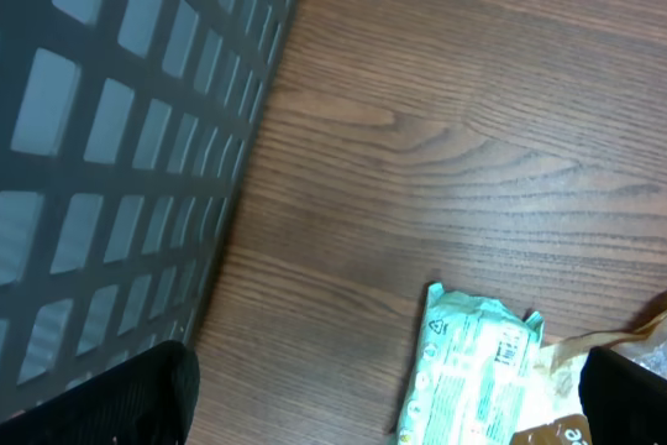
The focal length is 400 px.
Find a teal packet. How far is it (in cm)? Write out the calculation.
Location: (478, 345)
Edges: (416, 363), (524, 390)
Apparent size = sqrt((524 - 416)**2 + (390 - 363)**2) = 111 px
Physical size ~ 7.1 cm
Depth = focal length * physical size / apparent size = 400 * 7.1 / 111 = 25.6 cm
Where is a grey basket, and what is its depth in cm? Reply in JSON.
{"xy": [130, 79], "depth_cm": 13.1}
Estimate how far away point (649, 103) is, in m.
0.269
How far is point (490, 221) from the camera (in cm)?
27.8
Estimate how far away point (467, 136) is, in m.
0.278
